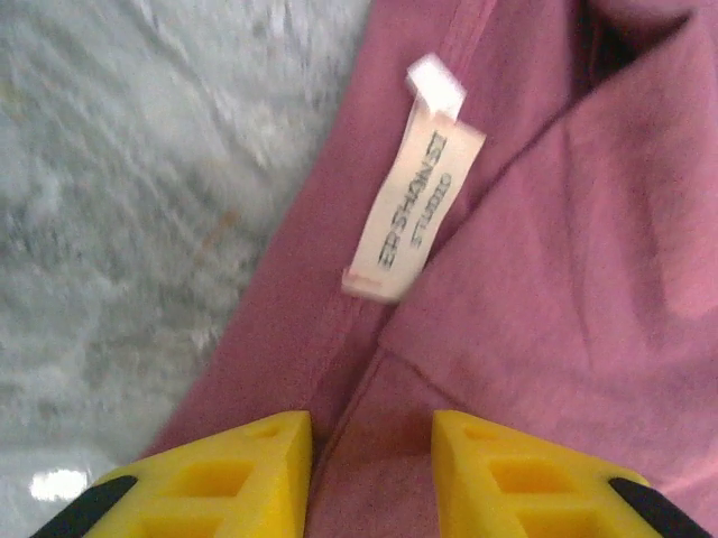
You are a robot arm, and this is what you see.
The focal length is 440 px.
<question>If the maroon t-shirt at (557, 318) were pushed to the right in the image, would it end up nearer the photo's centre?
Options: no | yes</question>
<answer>no</answer>
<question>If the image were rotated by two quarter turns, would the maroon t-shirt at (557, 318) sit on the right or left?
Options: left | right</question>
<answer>left</answer>
